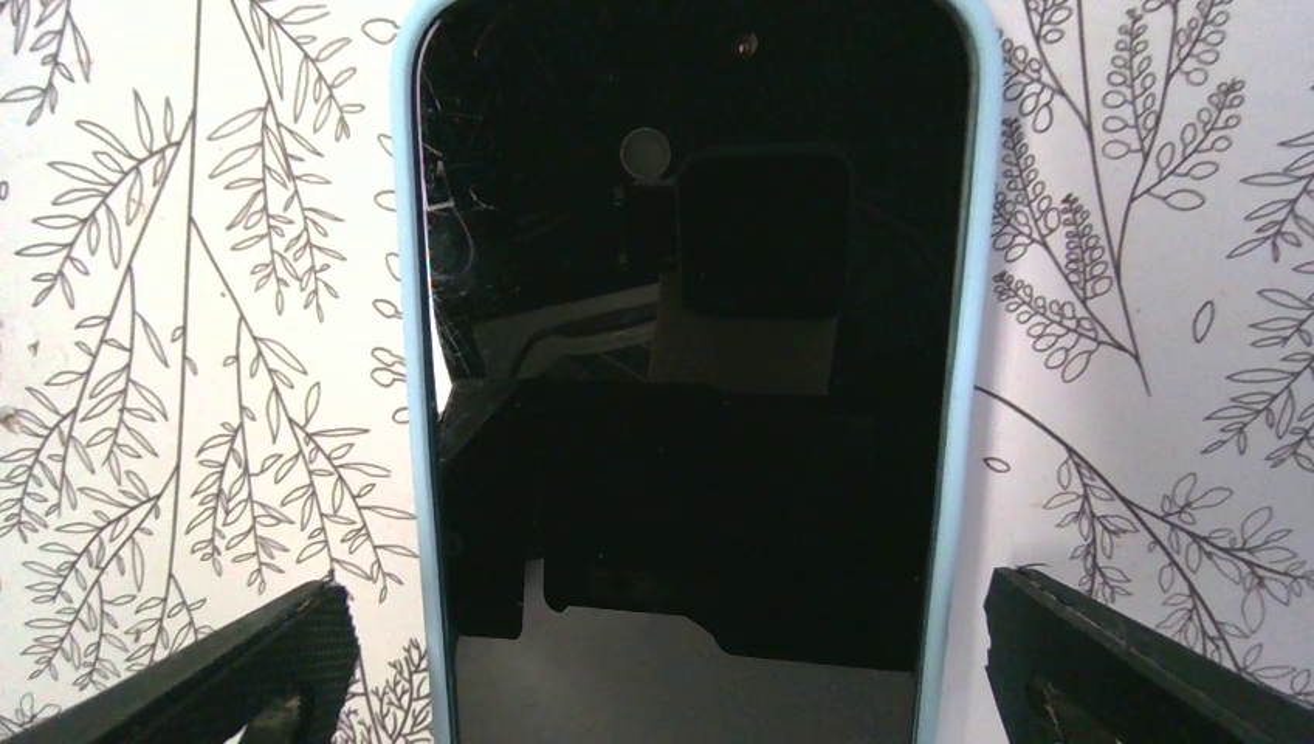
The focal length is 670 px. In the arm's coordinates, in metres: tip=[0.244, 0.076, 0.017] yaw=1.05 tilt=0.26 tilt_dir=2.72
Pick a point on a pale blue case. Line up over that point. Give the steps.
Pale blue case: at (412, 205)
Spot straight below the gripper: (675, 591)
Offset right in the image ≈ -0.036 m
Offset up in the image ≈ 0.058 m
Image right, in the arm's axes = (cos(yaw), sin(yaw)) = (cos(1.05), sin(1.05)) = (0.498, 0.867)
Image up, in the arm's axes = (-sin(yaw), cos(yaw)) = (-0.867, 0.498)
Move = offset right × image right + offset up × image up = -0.036 × (0.498, 0.867) + 0.058 × (-0.867, 0.498) = (-0.068, -0.002) m
Goal = tip + move = (0.244, 0.076) + (-0.068, -0.002) = (0.176, 0.074) m
Length of the move = √((-0.068)² + (-0.002)²) = 0.068 m
Already lined up (within 0.02 m)? 0.068 ≥ 0.02, so no
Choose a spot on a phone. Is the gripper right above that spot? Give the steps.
Phone: at (696, 171)
Spot straight below the gripper: (675, 591)
Offset right in the image ≈ 0.004 m
Offset up in the image ≈ 0.061 m
Image right, in the arm's axes = (cos(yaw), sin(yaw)) = (cos(1.05), sin(1.05)) = (0.498, 0.867)
Image up, in the arm's axes = (-sin(yaw), cos(yaw)) = (-0.867, 0.498)
Move = offset right × image right + offset up × image up = 0.004 × (0.498, 0.867) + 0.061 × (-0.867, 0.498) = (-0.051, 0.034) m
Goal = tip + move = (0.244, 0.076) + (-0.051, 0.034) = (0.193, 0.110) m
Length of the move = √((-0.051)² + 0.034²) = 0.061 m
Lined up (within 0.02 m)? 0.061 ≥ 0.02, so no
